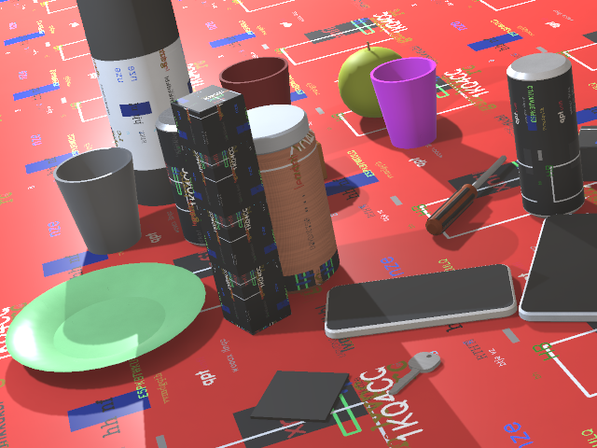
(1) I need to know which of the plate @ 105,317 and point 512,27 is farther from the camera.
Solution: Point 512,27
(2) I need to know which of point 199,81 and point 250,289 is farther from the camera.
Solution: Point 199,81
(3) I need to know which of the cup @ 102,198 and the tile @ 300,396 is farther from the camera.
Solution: The cup
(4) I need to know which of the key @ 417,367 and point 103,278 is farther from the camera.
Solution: Point 103,278
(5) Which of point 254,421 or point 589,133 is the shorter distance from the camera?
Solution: Point 254,421
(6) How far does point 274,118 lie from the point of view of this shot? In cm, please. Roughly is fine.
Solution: 103 cm
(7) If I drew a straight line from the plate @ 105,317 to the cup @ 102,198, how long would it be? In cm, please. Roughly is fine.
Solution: 13 cm
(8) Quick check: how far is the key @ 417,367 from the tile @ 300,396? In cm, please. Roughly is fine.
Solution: 9 cm
